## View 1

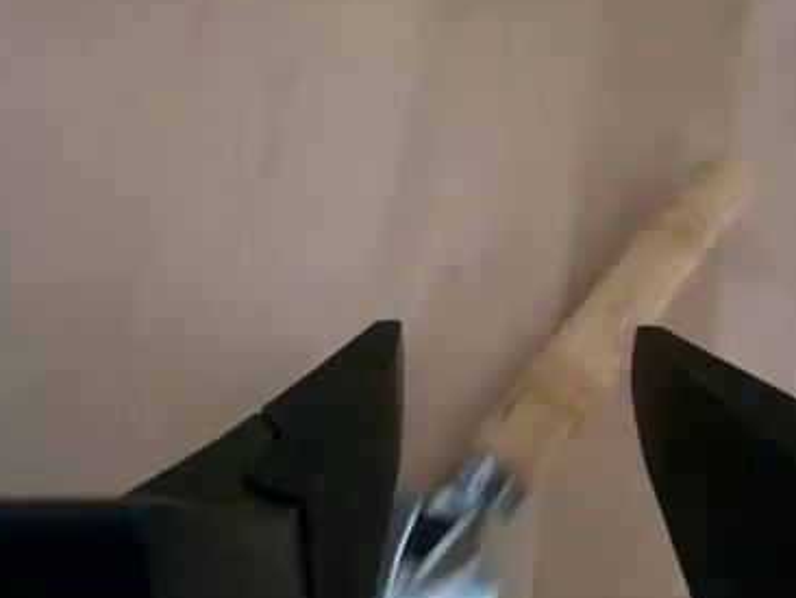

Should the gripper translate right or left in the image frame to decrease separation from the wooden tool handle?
right

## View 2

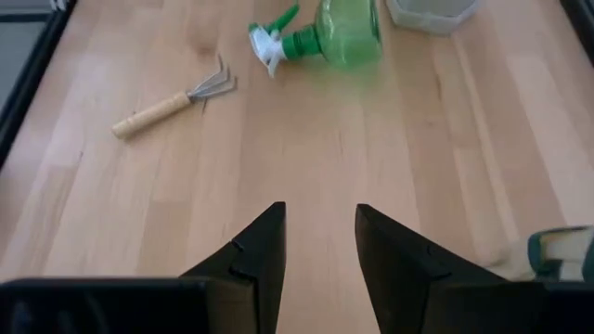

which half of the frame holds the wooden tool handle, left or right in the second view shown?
left

